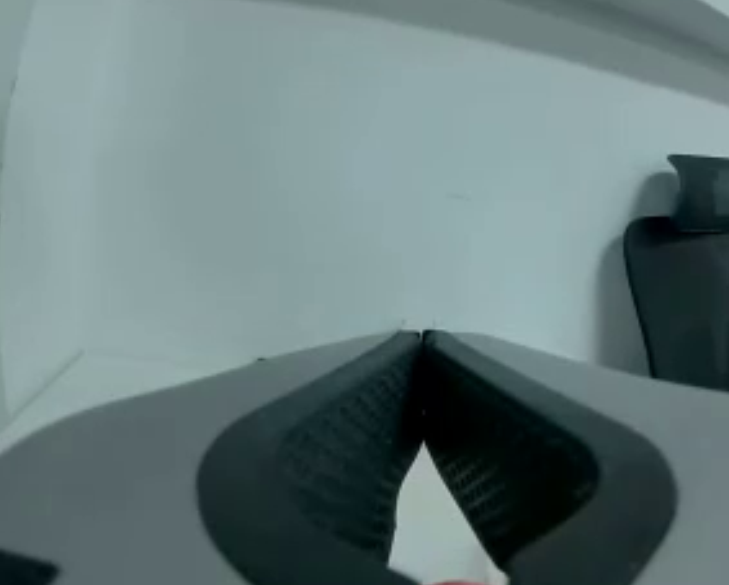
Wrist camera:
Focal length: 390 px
**From the camera's point of view, is pixel (653, 184) more than 40 cm away? (yes/no)**
yes

**From the camera's point of view, is pixel (699, 256) more than 42 cm away? (yes/no)**
yes

**From the camera's point of view, is pixel (240, 274) more than 30 cm away? (yes/no)**
yes

**From the camera's point of view, is pixel (616, 261) more than 200 cm away? (yes/no)**
no

